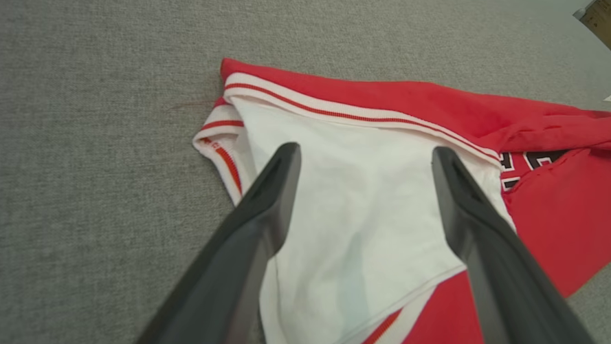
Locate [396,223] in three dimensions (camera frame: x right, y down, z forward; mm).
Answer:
(46, 26, 168)

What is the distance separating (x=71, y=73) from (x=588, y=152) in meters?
0.35

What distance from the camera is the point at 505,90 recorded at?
10.38 inches

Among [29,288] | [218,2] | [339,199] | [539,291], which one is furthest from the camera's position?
[218,2]

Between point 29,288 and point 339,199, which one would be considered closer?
point 29,288

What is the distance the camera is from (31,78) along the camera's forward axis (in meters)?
0.15

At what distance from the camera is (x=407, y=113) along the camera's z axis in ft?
0.67

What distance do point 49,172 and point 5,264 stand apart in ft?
0.11

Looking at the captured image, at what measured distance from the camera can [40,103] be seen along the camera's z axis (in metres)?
0.15

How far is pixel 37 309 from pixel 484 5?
43.7 centimetres

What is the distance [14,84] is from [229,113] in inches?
3.46

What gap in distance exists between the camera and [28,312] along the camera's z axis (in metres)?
0.12

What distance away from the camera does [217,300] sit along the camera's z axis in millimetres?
69

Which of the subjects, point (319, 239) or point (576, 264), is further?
point (576, 264)

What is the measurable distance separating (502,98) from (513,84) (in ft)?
0.18

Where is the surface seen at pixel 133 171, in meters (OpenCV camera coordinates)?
(-0.070, -0.001, 0.149)

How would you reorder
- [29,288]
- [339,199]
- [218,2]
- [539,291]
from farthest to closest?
[218,2], [339,199], [29,288], [539,291]

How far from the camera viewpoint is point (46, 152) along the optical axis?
143mm

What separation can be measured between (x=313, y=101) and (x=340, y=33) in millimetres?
78

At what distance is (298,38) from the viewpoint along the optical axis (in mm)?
216

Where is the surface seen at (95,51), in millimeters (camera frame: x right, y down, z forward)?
(-101, -58, 170)

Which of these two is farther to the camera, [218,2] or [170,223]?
[218,2]

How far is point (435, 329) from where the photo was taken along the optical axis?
0.15m
